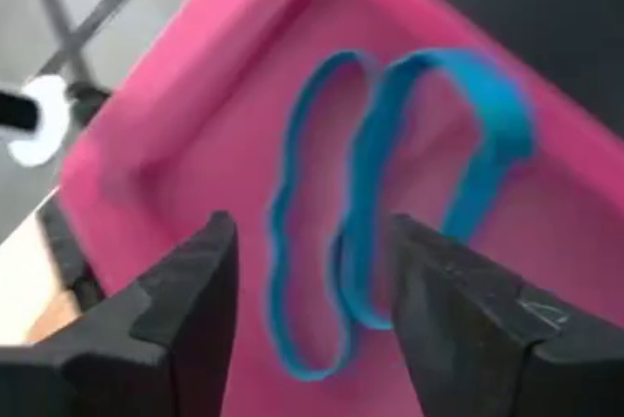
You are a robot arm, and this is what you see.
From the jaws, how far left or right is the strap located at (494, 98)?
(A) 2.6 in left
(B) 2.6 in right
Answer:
B
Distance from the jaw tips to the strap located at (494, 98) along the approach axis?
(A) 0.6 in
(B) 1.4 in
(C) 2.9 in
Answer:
C
